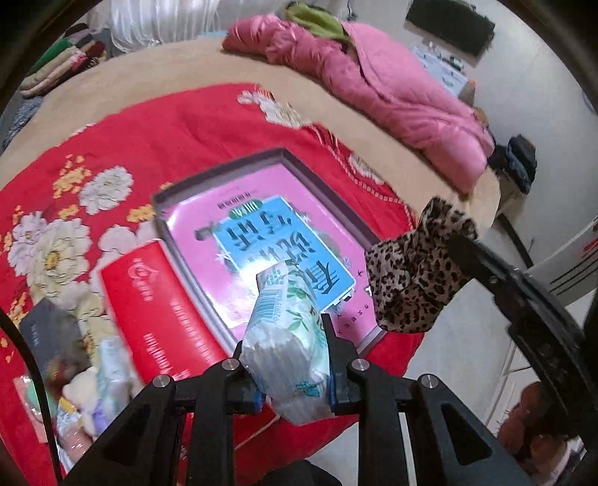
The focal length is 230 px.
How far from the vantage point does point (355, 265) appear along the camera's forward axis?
0.999ft

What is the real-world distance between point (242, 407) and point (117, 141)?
518mm

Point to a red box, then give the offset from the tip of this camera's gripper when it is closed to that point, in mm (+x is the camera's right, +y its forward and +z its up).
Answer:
[150, 299], offset (-112, 17, 5)

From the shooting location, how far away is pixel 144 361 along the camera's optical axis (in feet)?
0.410

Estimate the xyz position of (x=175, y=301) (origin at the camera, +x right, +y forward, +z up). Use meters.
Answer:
(-0.092, 0.155, -0.031)

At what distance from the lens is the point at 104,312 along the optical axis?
196mm

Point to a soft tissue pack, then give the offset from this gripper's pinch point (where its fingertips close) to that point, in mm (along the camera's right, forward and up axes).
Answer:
[288, 333], offset (-2, -62, 12)

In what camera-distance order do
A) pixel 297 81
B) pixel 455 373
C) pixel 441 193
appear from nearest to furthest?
pixel 441 193, pixel 297 81, pixel 455 373

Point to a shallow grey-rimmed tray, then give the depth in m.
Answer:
(221, 168), 0.303 m

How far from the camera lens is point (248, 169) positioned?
333mm

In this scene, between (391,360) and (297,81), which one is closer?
(391,360)

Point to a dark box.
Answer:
[45,333]

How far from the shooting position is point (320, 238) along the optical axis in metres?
0.311

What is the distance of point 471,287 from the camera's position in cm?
103.7

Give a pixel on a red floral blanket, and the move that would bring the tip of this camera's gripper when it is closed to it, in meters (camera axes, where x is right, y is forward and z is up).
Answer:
[157, 123], offset (-0.296, 0.225, 0.326)

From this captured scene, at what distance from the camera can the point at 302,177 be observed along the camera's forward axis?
350mm

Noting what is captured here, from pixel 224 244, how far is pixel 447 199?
1.700ft

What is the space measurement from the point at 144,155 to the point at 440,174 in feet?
2.333

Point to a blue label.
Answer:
(277, 239)

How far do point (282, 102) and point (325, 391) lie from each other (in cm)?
58.0

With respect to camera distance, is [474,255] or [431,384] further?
[474,255]

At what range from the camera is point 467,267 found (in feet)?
0.363

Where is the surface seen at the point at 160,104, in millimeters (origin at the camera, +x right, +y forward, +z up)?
(-329, 383, 378)
